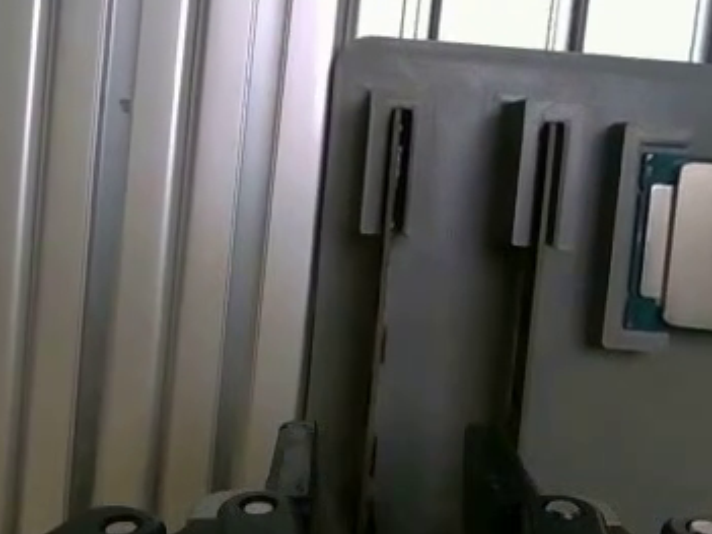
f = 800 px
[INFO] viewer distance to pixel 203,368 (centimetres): 22
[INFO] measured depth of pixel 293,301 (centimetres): 22
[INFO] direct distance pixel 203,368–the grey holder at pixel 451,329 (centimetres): 7
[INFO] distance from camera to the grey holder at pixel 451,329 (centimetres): 22
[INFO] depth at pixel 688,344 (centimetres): 22
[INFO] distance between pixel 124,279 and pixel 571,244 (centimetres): 12
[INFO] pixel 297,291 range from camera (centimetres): 22
